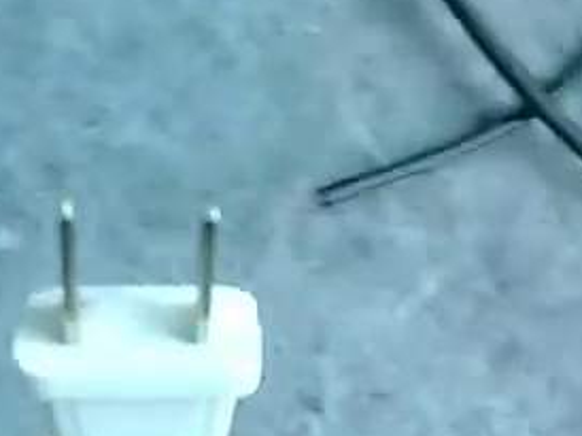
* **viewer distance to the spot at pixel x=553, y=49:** 7.5 inches
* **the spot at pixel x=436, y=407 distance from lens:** 7.1 inches
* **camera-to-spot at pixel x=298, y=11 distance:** 7.1 inches
